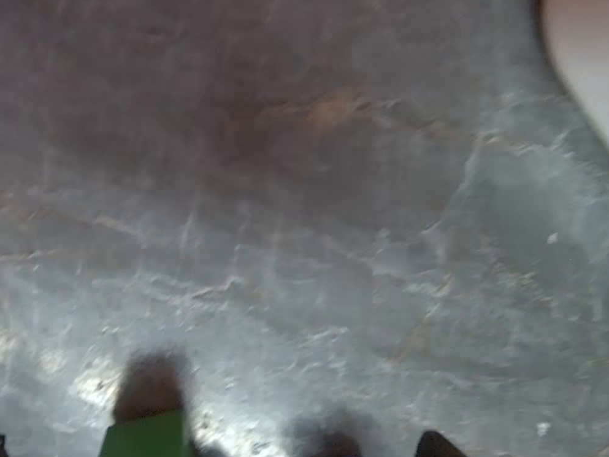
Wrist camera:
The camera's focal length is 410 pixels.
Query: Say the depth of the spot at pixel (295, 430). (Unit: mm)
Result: 182 mm
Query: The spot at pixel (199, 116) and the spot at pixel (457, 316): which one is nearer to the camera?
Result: the spot at pixel (199, 116)
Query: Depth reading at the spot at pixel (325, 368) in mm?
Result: 182 mm
